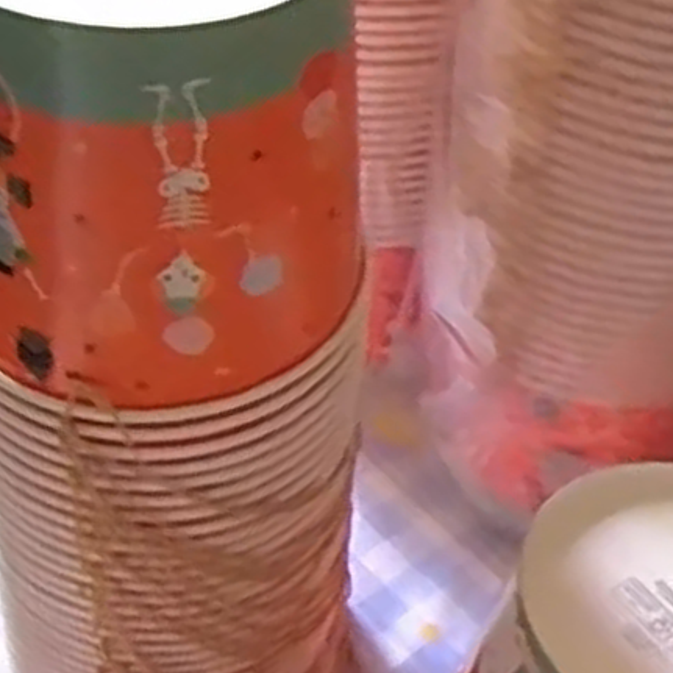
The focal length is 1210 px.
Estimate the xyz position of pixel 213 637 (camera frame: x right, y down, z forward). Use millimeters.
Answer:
(-51, 124, 493)

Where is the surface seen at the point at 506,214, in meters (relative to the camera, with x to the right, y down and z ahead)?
(0.074, -0.053, 0.535)

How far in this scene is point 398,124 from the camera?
0.613m

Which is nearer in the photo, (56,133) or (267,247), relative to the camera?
(56,133)

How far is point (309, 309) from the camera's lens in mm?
414

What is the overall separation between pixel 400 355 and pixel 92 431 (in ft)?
1.174

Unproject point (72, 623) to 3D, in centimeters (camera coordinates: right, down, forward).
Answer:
(-10.8, 11.8, 48.9)

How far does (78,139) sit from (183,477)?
135 millimetres

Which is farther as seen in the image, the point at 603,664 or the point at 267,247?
the point at 603,664

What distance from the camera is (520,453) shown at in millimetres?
623

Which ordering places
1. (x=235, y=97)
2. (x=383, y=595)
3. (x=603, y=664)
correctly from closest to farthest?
(x=235, y=97)
(x=603, y=664)
(x=383, y=595)

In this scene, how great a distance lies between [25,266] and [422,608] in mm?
353

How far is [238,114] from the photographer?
346 mm

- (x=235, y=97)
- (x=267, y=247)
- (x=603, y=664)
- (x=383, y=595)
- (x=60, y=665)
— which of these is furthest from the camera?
(x=383, y=595)

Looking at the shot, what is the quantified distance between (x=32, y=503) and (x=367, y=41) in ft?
0.904

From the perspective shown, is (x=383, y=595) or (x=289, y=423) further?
(x=383, y=595)

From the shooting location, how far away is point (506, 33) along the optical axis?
0.493m

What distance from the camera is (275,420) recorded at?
0.433 meters

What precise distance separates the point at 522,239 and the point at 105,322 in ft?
0.730

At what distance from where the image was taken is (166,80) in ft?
1.094

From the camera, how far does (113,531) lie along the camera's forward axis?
442mm

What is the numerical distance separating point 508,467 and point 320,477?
185mm

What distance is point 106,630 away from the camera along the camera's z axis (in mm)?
485
